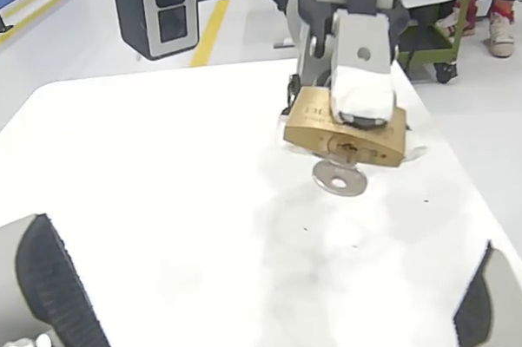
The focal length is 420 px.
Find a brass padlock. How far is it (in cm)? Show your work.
Location: (313, 127)
Edge pixels: (289, 113), (405, 143)
Span in the image = √((405 - 289)² + (143 - 113)²) = 120 px
Actual span ≈ 4.4 cm
Depth = focal length · actual span / span in the image = 420 · 4.4 / 120 = 15.4 cm
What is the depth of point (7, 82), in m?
2.302
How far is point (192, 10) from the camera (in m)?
0.214
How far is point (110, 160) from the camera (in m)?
0.504
